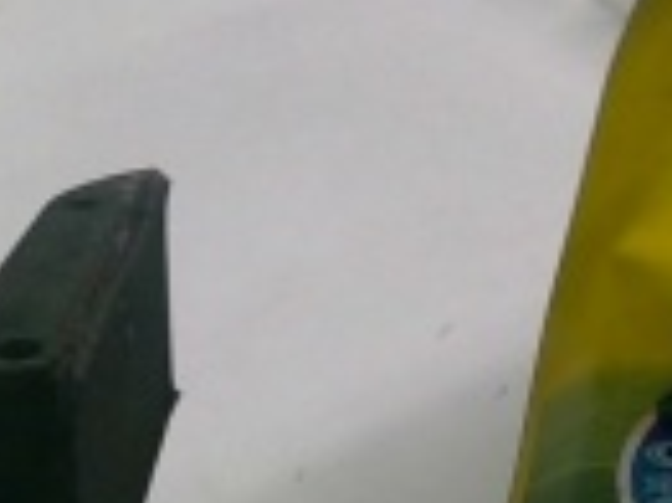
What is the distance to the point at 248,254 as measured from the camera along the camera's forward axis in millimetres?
285

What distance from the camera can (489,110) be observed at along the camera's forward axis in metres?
0.337

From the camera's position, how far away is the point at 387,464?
0.238m

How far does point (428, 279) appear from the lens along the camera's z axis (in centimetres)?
28.0

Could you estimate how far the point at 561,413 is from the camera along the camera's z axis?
0.137 meters

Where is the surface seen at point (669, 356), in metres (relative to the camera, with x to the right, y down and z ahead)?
(0.036, 0.011, 0.120)

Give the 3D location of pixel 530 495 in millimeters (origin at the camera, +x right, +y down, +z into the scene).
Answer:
(25, 32, 147)

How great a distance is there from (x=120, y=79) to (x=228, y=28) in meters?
0.046

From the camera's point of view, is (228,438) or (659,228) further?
(228,438)

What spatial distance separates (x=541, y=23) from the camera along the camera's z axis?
1.236ft

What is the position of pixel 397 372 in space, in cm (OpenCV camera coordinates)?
(1.4, 2.7, 25.8)

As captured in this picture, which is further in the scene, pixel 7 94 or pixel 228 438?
pixel 7 94

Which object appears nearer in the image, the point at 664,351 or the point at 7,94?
the point at 664,351

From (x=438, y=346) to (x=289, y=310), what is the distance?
0.037 m

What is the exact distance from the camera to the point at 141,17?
369mm

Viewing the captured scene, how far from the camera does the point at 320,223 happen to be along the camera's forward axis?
29.5 centimetres

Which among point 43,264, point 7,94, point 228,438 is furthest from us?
point 7,94

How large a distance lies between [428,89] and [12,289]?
272 millimetres

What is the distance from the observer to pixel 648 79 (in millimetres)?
105

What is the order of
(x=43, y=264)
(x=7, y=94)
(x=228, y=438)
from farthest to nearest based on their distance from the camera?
(x=7, y=94) → (x=228, y=438) → (x=43, y=264)

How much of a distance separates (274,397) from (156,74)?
13.6 centimetres

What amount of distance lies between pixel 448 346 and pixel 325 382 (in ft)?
0.102

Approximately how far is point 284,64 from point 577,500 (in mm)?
229
